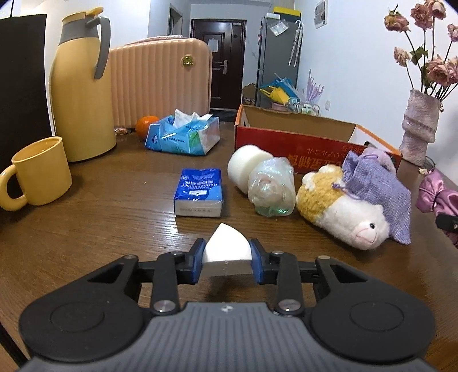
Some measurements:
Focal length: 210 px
(1) Find the distance between the tissue bag and the camera. (Unit: cm)
Solution: Roughly 38.0 centimetres from the viewpoint.
(2) Depth estimate for the plush sheep, please. (Unit: cm)
Solution: The plush sheep sits about 19.5 centimetres away.
(3) Give the depth of the blue tissue pack relative to the camera. (Unit: cm)
Solution: The depth is 23.6 centimetres.
(4) Teleop here, how wide is the blue tissue pack so I can set the jaws in cm?
Solution: About 5.3 centimetres, judging by the image.
(5) Is it the white wedge-shaped sponge or the white foam roll that's closer to the camera?
Solution: The white wedge-shaped sponge.
